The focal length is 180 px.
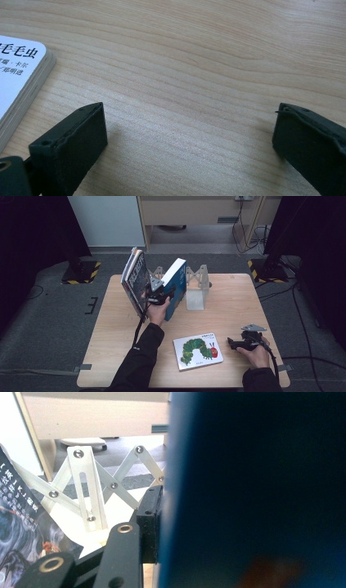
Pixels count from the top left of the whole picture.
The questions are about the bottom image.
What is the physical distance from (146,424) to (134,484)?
1.582ft

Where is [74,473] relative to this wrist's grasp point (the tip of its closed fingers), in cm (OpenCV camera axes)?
(-12.4, -2.7, 8.8)

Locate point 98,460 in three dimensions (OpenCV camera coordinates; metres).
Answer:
(-0.721, -0.285, 1.693)

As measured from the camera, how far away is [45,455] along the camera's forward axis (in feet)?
4.174

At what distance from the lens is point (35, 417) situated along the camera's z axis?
3.548 feet

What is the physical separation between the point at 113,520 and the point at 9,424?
1.213m

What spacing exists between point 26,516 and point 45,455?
4.569 feet

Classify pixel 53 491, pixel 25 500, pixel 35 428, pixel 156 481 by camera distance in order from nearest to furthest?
1. pixel 25 500
2. pixel 53 491
3. pixel 156 481
4. pixel 35 428

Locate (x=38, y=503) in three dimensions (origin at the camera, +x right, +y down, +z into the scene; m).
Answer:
(-0.148, 0.015, 0.193)

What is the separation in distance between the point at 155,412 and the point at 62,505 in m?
1.297

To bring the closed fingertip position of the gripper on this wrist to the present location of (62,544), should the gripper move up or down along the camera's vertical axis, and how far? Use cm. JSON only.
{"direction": "down", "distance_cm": 6.1}

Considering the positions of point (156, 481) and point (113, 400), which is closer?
point (156, 481)

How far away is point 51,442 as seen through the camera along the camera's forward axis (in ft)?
5.144

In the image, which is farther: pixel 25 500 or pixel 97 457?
pixel 97 457

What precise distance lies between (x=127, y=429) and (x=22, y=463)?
751 mm

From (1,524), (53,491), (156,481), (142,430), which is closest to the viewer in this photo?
(1,524)

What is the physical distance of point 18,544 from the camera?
150 millimetres

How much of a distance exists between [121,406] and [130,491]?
107.4cm

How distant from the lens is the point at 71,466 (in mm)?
196

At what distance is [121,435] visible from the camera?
53.65 inches

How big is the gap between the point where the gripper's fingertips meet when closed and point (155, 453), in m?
1.871

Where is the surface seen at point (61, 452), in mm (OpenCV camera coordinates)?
(-1081, -366, 1698)

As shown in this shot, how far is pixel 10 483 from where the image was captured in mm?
157

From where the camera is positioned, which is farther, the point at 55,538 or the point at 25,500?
the point at 55,538

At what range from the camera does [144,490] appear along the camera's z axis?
386 millimetres

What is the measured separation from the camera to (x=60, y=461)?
1.558 m
